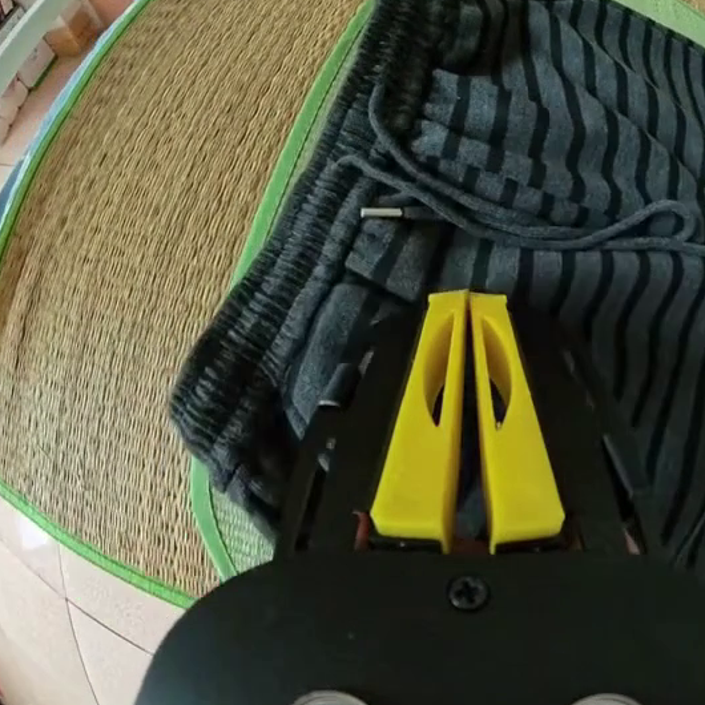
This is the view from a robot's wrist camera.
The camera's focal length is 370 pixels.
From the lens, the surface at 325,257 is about 18.5 cm away.
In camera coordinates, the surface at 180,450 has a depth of 21.0 cm.
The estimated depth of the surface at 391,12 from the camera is 16.4 cm.
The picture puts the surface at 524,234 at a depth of 17.4 cm.
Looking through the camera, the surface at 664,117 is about 16.2 cm away.
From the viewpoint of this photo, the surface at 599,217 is 16.6 cm away.
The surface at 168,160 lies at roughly 23.0 cm from the camera.
